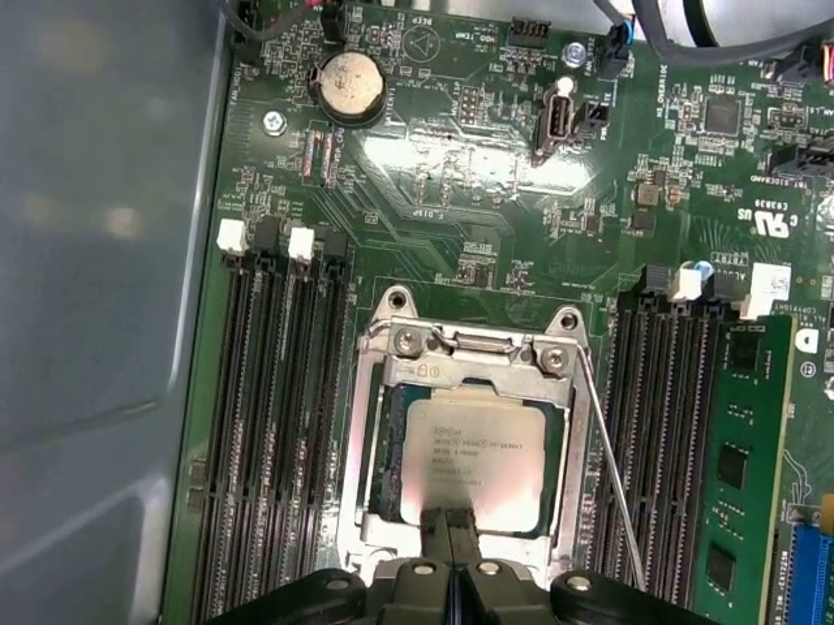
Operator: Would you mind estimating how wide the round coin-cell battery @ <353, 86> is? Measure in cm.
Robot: 2.2
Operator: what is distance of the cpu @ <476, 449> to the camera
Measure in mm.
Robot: 158
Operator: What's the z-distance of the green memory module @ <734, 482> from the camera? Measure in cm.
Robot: 14.8
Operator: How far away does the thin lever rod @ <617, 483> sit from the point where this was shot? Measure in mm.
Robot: 164
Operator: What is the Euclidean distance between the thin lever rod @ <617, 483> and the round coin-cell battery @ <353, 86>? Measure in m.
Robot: 0.151
